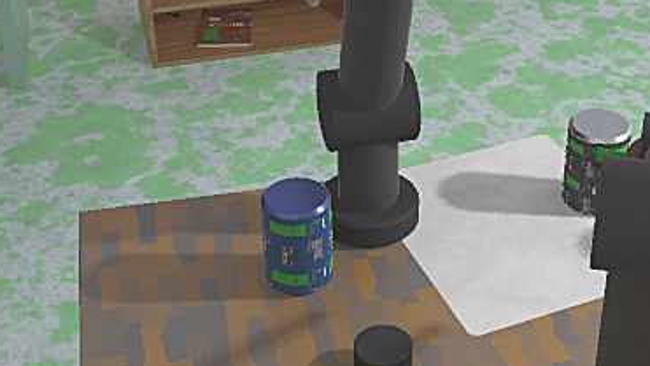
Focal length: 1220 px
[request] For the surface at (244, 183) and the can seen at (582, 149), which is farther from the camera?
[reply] Looks like the surface at (244, 183).
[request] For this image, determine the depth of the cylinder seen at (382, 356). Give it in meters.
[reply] 1.21m or so.
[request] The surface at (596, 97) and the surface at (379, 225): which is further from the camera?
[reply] Looks like the surface at (596, 97).
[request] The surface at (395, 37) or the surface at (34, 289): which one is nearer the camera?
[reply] The nearer one is the surface at (395, 37).
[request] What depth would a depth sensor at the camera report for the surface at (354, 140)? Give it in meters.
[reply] The surface at (354, 140) sits about 1.32m away.
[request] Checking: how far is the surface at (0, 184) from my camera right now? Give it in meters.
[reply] The surface at (0, 184) sits about 2.59m away.
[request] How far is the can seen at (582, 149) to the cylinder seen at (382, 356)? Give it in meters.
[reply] Somewhere around 0.36m.
